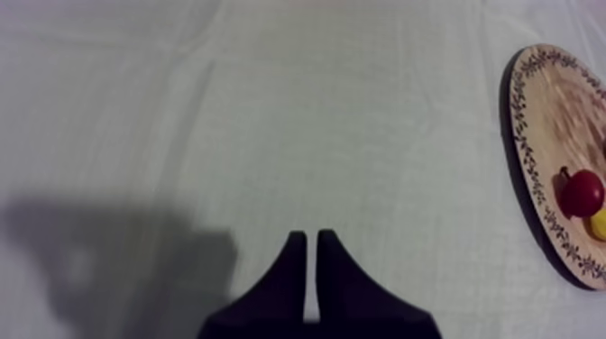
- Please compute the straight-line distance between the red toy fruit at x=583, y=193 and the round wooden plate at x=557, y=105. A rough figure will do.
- 13cm
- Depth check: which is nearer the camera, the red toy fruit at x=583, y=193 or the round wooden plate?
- The red toy fruit
